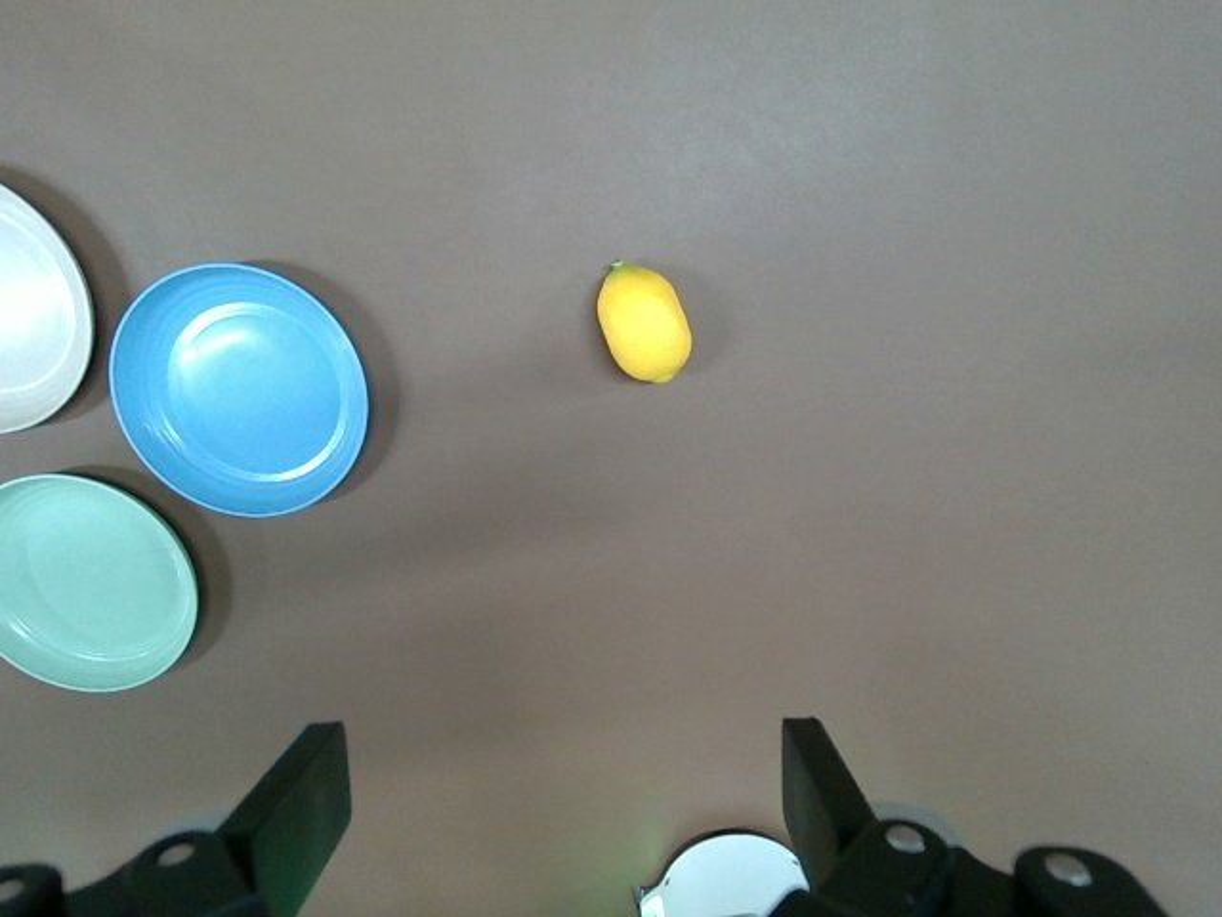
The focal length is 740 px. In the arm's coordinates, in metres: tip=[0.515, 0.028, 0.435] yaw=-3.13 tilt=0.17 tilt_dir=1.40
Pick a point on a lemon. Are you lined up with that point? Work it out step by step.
Lemon: at (642, 319)
Going straight down, the gripper lands at: (613, 385)
Offset right in the image ~ 0.022 m
Offset up in the image ~ 0.057 m
Image right, in the arm's axes = (cos(yaw), sin(yaw)) = (cos(-3.13), sin(-3.13)) = (-1.000, -0.012)
Image up, in the arm's axes = (-sin(yaw), cos(yaw)) = (0.012, -1.000)
Move = offset right * image right + offset up * image up = 0.022 * (-1.000, -0.012) + 0.057 * (0.012, -1.000) = (-0.021, -0.057) m
Target = tip + move = (0.515, 0.028) + (-0.021, -0.057) = (0.494, -0.029) m
Length of the move = sqrt((-0.021)**2 + (-0.057)**2) = 0.061 m
Lined up (within 0.02 m)? 0.061 >= 0.02, so no
